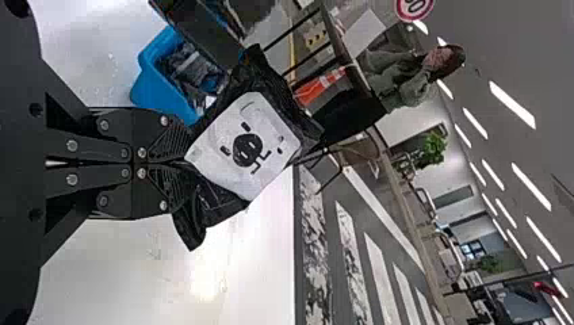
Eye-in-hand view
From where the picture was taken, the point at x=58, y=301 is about 23.7 cm away.
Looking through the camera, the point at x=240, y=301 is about 39.9 cm away.
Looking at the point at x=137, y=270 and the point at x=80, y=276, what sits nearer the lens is the point at x=80, y=276.
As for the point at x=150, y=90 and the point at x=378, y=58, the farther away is the point at x=378, y=58.
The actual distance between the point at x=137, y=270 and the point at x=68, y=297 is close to 6.5 cm.
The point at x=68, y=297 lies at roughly 24.3 cm from the camera.
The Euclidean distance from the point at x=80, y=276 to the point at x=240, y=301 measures 20.4 cm.
